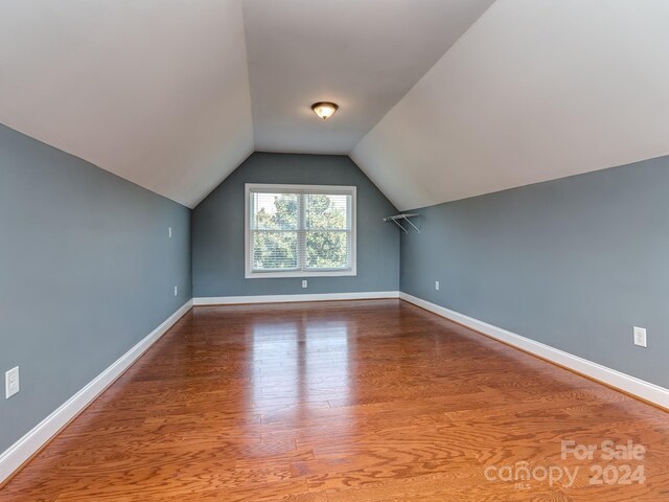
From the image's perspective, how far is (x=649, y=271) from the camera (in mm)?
2275

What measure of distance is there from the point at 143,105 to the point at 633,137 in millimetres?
3073

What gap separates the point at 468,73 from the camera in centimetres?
265

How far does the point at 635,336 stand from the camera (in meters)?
2.37

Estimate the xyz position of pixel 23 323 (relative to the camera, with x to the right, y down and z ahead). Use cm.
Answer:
(-148, 35, 168)

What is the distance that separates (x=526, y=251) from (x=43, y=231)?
365 centimetres

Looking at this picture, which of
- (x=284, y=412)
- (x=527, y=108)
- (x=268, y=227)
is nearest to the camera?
(x=284, y=412)

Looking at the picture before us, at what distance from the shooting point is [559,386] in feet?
8.21

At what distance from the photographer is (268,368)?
2.88 meters

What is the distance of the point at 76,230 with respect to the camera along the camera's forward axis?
215cm

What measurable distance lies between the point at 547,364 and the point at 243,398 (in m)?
2.46

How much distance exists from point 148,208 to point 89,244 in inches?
49.8

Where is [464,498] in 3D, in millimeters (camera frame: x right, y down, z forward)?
(530, 1007, 1438)

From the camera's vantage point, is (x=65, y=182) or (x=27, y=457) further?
(x=65, y=182)

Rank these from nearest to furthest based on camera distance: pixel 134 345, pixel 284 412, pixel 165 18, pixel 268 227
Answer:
pixel 165 18
pixel 284 412
pixel 134 345
pixel 268 227

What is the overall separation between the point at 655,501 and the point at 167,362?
125 inches

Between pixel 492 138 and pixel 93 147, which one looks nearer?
pixel 93 147

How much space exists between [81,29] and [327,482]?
219 centimetres

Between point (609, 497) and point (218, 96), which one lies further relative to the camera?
point (218, 96)

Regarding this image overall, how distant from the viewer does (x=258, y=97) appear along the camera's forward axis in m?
3.50

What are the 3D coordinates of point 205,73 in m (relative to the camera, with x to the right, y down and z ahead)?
(-0.90, -1.24, 2.47)

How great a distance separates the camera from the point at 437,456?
67.3 inches

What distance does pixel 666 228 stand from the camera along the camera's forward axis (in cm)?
216
